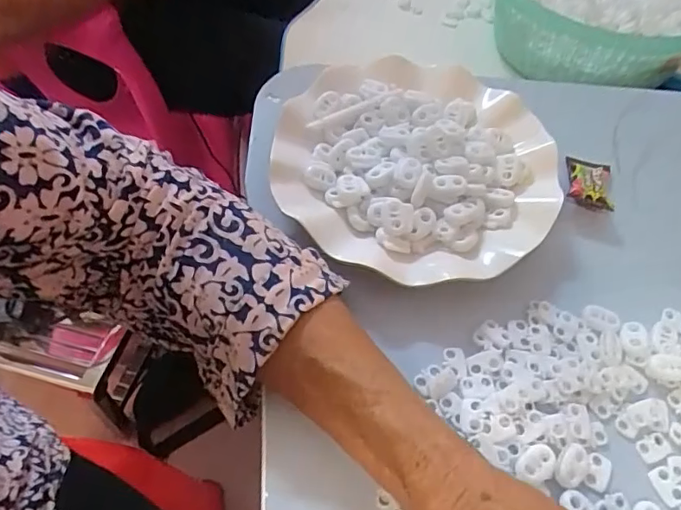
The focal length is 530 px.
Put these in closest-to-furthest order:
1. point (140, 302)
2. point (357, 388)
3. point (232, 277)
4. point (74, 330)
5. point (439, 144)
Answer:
1. point (357, 388)
2. point (232, 277)
3. point (140, 302)
4. point (439, 144)
5. point (74, 330)

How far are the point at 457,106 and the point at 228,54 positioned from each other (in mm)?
619

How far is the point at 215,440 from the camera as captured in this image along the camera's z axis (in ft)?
3.135

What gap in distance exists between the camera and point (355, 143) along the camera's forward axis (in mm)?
351

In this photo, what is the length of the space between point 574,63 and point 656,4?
4.31 inches

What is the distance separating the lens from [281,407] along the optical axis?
10.49 inches

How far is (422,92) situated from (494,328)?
0.184m

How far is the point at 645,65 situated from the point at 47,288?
50.7 centimetres

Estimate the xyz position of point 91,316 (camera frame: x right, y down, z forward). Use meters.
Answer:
(-0.400, 0.100, 0.871)

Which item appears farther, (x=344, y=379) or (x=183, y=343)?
(x=183, y=343)

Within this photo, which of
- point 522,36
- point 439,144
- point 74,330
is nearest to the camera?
point 439,144

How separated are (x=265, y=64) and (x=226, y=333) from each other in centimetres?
66.7

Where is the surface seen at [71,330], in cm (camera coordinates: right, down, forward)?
(-42.7, 12.1, 86.2)

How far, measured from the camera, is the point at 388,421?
0.217 metres

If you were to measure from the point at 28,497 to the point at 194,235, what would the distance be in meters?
0.213

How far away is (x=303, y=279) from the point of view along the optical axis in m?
0.257

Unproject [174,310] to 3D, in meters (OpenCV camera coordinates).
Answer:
(-0.083, 0.028, 0.268)

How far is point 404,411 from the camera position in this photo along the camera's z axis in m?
0.221

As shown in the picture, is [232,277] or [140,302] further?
[140,302]

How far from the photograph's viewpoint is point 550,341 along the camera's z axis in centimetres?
30.4

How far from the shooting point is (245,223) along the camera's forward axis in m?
0.273

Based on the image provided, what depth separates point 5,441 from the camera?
349mm

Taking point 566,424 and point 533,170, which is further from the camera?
point 533,170
